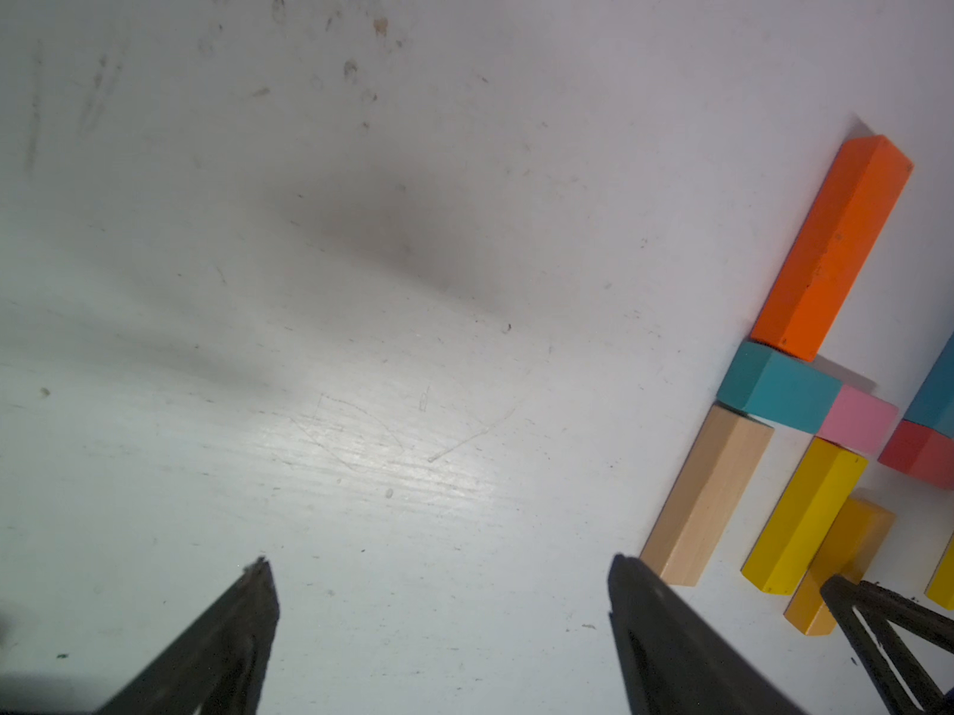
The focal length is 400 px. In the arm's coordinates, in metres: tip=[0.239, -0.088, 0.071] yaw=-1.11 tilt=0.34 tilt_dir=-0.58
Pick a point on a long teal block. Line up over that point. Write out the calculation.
Long teal block: at (772, 385)
Where the gripper would land: (403, 444)
Error right in the image ≈ 0.167 m
Error up in the image ≈ 0.009 m
Image right, in the arm's axes = (cos(yaw), sin(yaw)) = (cos(-1.11), sin(-1.11)) = (0.445, -0.896)
Image up, in the arm's axes = (-sin(yaw), cos(yaw)) = (0.896, 0.445)
Move = error right * image right + error up * image up = 0.167 * (0.445, -0.896) + 0.009 * (0.896, 0.445) = (0.082, -0.146) m
Goal = tip + move = (0.239, -0.088) + (0.082, -0.146) = (0.321, -0.234) m
Length of the move = sqrt(0.082^2 + (-0.146)^2) = 0.167 m
Lined up before the move (within 0.02 m)? 0.167 >= 0.02, so no
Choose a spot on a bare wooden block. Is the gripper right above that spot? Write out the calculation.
Bare wooden block: at (732, 440)
Where the gripper would land: (403, 444)
Error right in the image ≈ 0.153 m
Error up in the image ≈ -0.016 m
Image right, in the arm's axes = (cos(yaw), sin(yaw)) = (cos(-1.11), sin(-1.11)) = (0.445, -0.896)
Image up, in the arm's axes = (-sin(yaw), cos(yaw)) = (0.896, 0.445)
Move = error right * image right + error up * image up = 0.153 * (0.445, -0.896) + (-0.016) * (0.896, 0.445) = (0.054, -0.144) m
Goal = tip + move = (0.239, -0.088) + (0.054, -0.144) = (0.293, -0.232) m
Length of the move = sqrt(0.054^2 + (-0.144)^2) = 0.154 m
Lined up (within 0.02 m)? 0.154 >= 0.02, so no
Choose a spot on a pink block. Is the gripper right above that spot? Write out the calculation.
Pink block: at (859, 420)
Where the gripper would land: (403, 444)
Error right in the image ≈ 0.244 m
Error up in the image ≈ -0.019 m, after correcting for the viewing angle (in raw pixels, the point is above the landing spot)
Image right, in the arm's axes = (cos(yaw), sin(yaw)) = (cos(-1.11), sin(-1.11)) = (0.445, -0.896)
Image up, in the arm's axes = (-sin(yaw), cos(yaw)) = (0.896, 0.445)
Move = error right * image right + error up * image up = 0.244 * (0.445, -0.896) + (-0.019) * (0.896, 0.445) = (0.092, -0.227) m
Goal = tip + move = (0.239, -0.088) + (0.092, -0.227) = (0.331, -0.315) m
Length of the move = sqrt(0.092^2 + (-0.227)^2) = 0.245 m
Lined up (within 0.02 m)? 0.245 >= 0.02, so no
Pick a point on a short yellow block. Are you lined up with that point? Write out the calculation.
Short yellow block: at (823, 480)
Where the gripper would land: (403, 444)
Error right in the image ≈ 0.232 m
Error up in the image ≈ -0.053 m
Image right, in the arm's axes = (cos(yaw), sin(yaw)) = (cos(-1.11), sin(-1.11)) = (0.445, -0.896)
Image up, in the arm's axes = (-sin(yaw), cos(yaw)) = (0.896, 0.445)
Move = error right * image right + error up * image up = 0.232 * (0.445, -0.896) + (-0.053) * (0.896, 0.445) = (0.056, -0.231) m
Goal = tip + move = (0.239, -0.088) + (0.056, -0.231) = (0.295, -0.319) m
Length of the move = sqrt(0.056^2 + (-0.231)^2) = 0.238 m
Lined up (within 0.02 m)? 0.238 >= 0.02, so no
